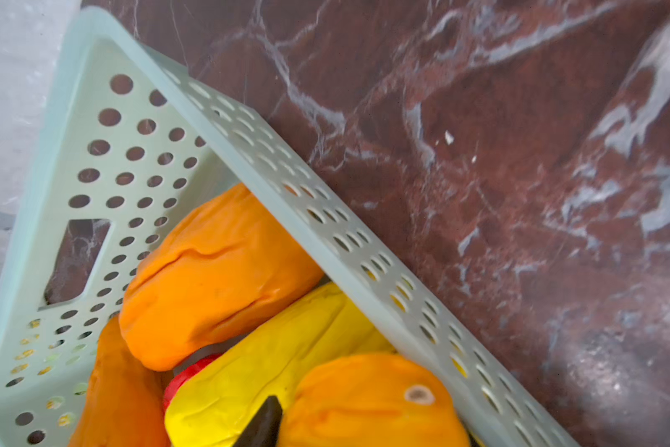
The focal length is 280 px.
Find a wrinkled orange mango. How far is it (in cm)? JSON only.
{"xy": [410, 434], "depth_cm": 6.0}
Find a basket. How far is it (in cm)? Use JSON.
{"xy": [38, 350], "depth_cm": 18.6}
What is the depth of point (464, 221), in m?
0.141
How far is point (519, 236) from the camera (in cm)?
13.4
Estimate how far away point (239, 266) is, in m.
0.121
